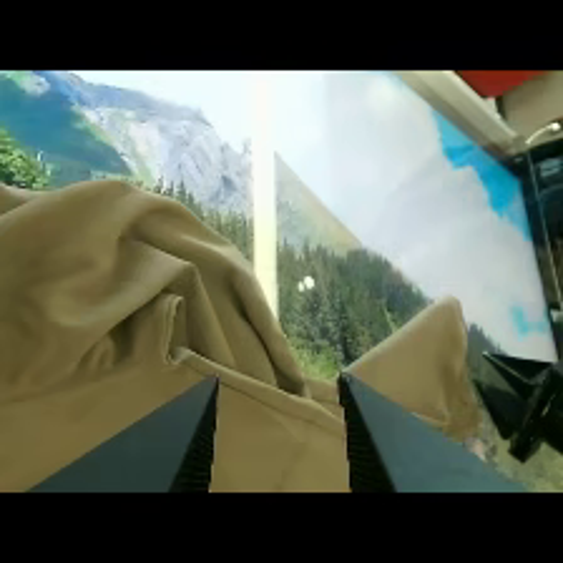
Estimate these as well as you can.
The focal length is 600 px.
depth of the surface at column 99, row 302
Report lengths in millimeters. It's 370 millimeters away.
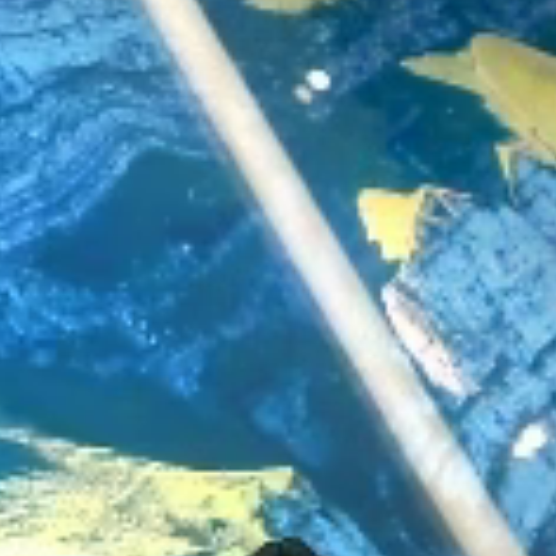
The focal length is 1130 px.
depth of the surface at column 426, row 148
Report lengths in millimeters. It's 916 millimeters away.
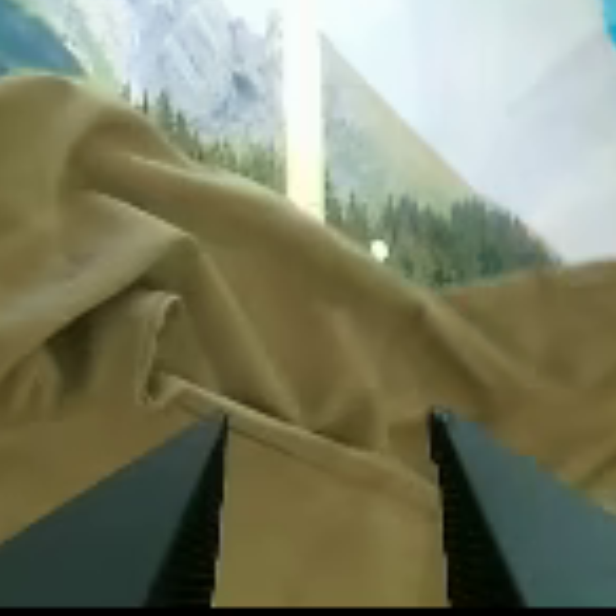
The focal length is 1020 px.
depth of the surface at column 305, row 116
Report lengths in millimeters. It's 619 millimeters away.
